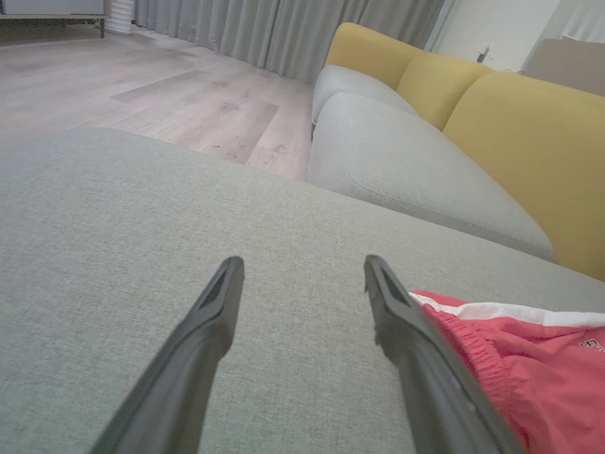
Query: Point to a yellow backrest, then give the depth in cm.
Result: (579, 158), 77.2 centimeters
